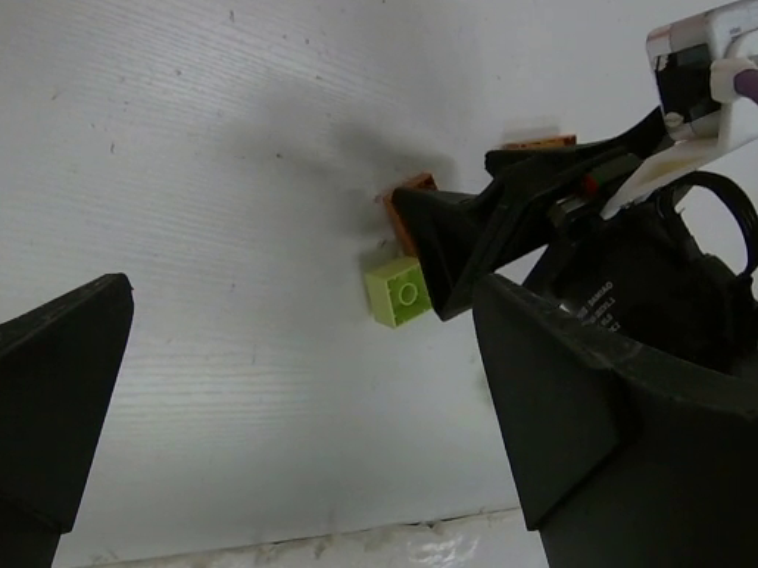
Question: Distance from the end of the fingers to the lime green brick, please. [centimeters]
Answer: 19.2 centimeters

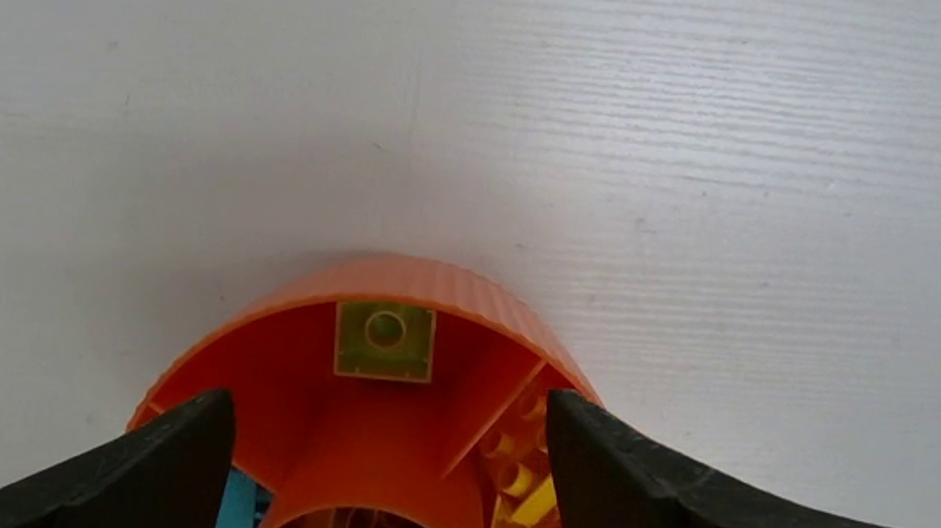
Question: Distance from the end of the fingers to the small round orange-red plastic dish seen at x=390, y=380, please. [centimeters]
Answer: 5.9 centimeters

